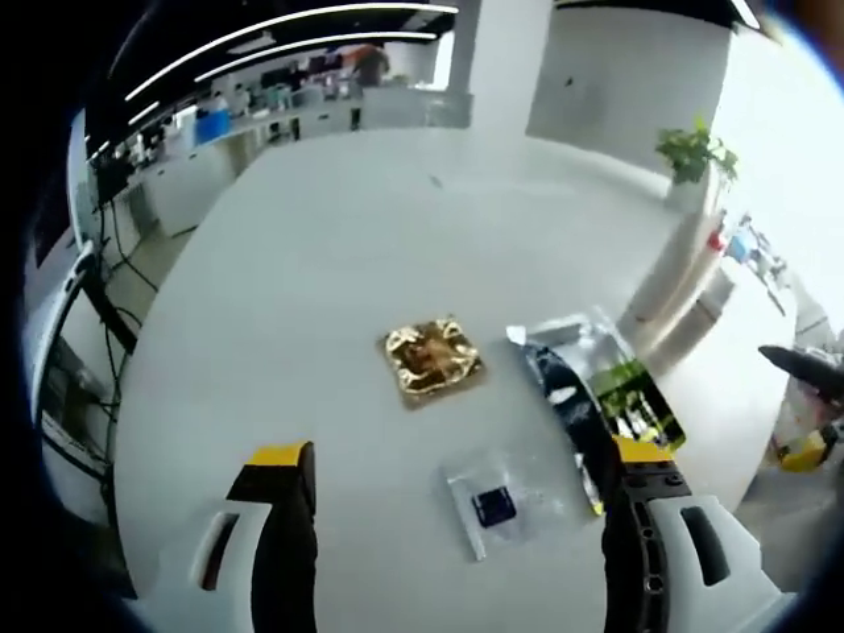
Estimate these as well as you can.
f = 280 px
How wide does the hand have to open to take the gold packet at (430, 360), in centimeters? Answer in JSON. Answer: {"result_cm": 6.3}
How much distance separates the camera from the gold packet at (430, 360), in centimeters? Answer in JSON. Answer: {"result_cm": 20.3}
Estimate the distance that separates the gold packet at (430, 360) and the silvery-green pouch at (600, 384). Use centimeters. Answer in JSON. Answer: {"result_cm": 13.6}
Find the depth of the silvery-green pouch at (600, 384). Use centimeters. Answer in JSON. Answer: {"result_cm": 19.6}
